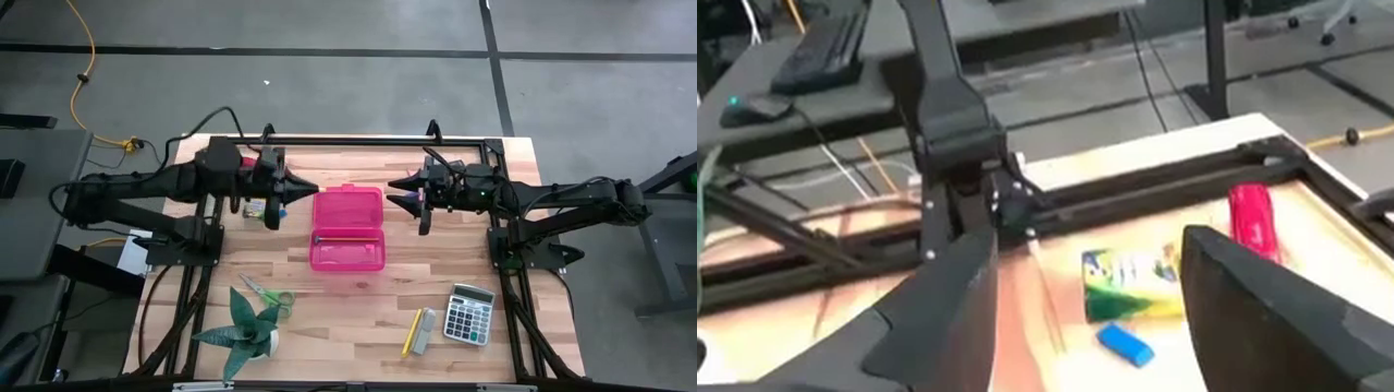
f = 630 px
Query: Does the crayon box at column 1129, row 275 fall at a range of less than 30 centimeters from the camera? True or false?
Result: false
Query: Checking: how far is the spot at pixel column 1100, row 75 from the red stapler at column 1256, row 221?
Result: approx. 309.4 centimeters
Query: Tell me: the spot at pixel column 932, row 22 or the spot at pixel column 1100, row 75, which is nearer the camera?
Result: the spot at pixel column 932, row 22
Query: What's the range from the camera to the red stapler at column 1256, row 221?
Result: approx. 59.7 centimeters
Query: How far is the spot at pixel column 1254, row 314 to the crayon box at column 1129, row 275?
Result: approx. 50.2 centimeters
